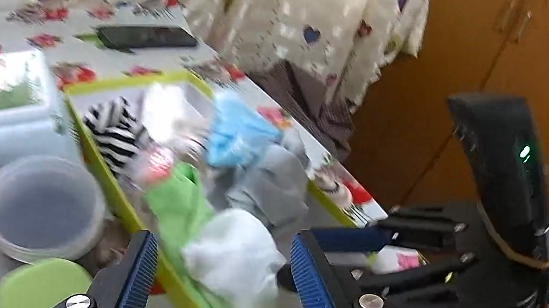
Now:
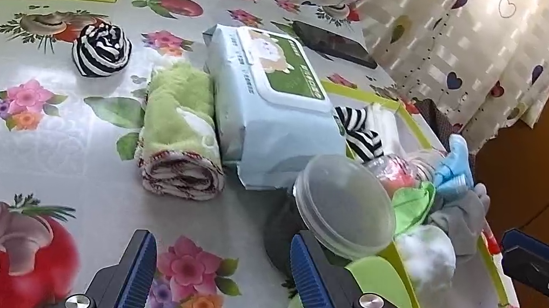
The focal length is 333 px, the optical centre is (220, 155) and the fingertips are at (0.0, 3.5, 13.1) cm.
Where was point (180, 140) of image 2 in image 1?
out of view
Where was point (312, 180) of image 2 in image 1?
out of view
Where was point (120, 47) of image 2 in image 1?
out of view
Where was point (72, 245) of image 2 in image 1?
out of view
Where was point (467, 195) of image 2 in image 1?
[266, 154]
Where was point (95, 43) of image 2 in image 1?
out of view
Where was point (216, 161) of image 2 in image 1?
out of view
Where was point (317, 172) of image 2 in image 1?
[4, 182]
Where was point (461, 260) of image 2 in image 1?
[286, 226]
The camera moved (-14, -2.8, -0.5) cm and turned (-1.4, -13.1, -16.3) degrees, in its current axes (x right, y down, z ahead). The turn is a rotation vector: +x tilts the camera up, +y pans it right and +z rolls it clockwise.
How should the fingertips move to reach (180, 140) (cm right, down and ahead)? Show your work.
Same point in image 1: out of view, so can't triangulate
Estimated depth ≈ 20.4 cm
Right of the camera = (x - centre x) * depth / focal length = (180 - 220) * 20.4 / 333 = -2.5 cm
Down from the camera = (y - centre y) * depth / focal length = (140 - 155) * 20.4 / 333 = -0.9 cm
From the fingertips = (right, down, depth) - fingertips = (-2.5, -0.9, 20.4) - (0.0, 3.5, 13.1) = (-2.5, -4.4, 7.3) cm
Between the fingers? no
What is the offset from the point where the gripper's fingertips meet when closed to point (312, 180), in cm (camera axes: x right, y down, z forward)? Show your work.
Same point in image 1: out of view, so can't triangulate
Estimated depth ≈ 18.3 cm
Right of the camera ≈ 5.2 cm
Down from the camera ≈ 1.5 cm
From the fingertips = (right, down, depth) - fingertips = (5.2, 1.5, 18.3) - (0.0, 3.5, 13.1) = (5.2, -2.0, 5.2) cm
Between the fingers? no
